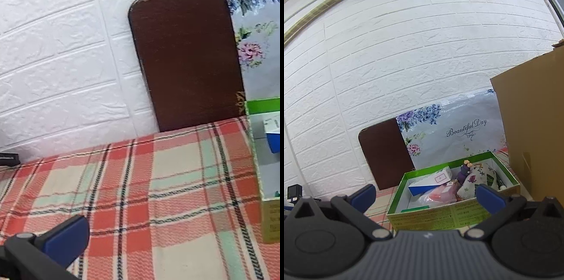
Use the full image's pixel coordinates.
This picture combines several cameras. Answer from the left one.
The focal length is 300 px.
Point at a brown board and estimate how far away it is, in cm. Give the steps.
Location: (189, 58)
Edge pixels: (140, 67), (235, 45)
Size in pixels = √((235 - 140)² + (67 - 45)²) = 98 px
Real size ≈ 16.7 cm
Depth = focal length × real size / size in pixels = 300 × 16.7 / 98 = 51.1 cm
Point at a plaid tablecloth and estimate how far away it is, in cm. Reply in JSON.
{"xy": [161, 186], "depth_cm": 41.5}
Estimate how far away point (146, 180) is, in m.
0.436
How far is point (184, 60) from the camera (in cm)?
49.8
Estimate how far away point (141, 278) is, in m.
0.292
